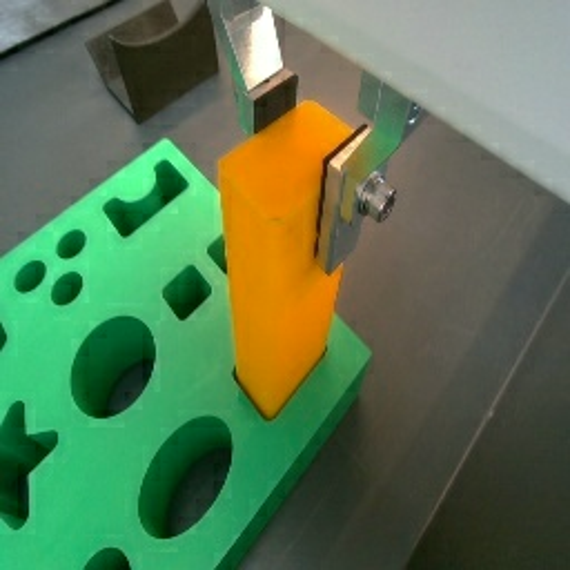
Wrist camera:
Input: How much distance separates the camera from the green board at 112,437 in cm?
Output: 20.0 cm
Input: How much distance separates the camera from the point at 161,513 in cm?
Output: 21.2 cm
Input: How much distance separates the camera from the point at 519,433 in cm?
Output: 21.1 cm
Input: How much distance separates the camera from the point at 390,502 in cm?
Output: 22.7 cm
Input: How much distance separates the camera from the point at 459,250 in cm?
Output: 31.4 cm
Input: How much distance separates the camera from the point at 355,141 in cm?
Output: 11.4 cm
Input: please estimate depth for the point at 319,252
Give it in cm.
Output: 13.5 cm
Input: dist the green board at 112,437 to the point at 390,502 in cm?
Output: 17.6 cm
